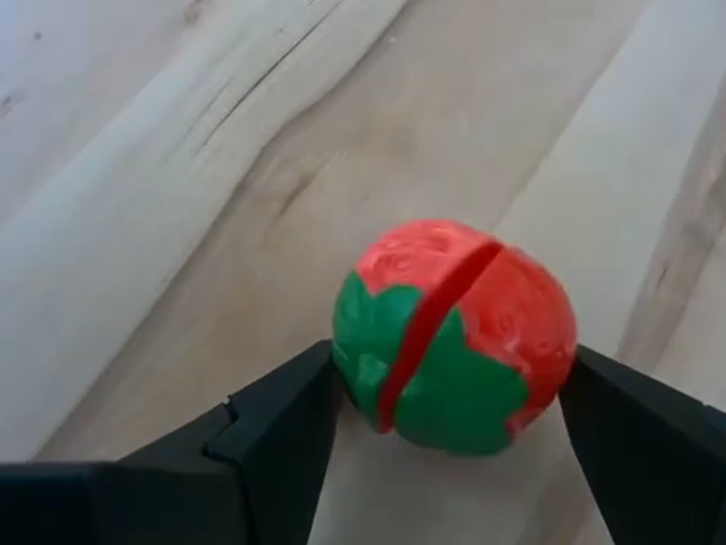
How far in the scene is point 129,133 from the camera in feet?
0.381

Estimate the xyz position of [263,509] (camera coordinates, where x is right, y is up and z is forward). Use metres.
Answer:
(-0.013, -0.031, 0.065)

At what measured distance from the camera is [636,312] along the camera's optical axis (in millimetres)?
122

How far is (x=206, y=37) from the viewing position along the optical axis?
12.3cm

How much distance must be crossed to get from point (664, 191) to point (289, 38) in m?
0.109

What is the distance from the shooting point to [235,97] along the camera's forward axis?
4.76 inches

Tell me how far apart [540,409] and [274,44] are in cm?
10.5

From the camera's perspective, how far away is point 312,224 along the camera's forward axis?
11.7 centimetres

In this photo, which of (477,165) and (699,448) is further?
(477,165)

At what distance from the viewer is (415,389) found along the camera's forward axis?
81 mm

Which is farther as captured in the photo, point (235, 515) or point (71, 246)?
point (71, 246)

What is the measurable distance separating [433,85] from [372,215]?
4.0 cm

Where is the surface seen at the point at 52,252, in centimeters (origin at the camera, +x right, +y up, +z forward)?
(-6.6, 0.4, 10.9)

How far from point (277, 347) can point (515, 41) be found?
0.104m

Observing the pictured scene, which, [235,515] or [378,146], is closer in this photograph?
[235,515]

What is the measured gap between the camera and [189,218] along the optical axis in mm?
114

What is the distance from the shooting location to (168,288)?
0.111 meters

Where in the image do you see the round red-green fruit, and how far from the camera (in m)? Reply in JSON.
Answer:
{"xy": [456, 336], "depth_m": 0.079}
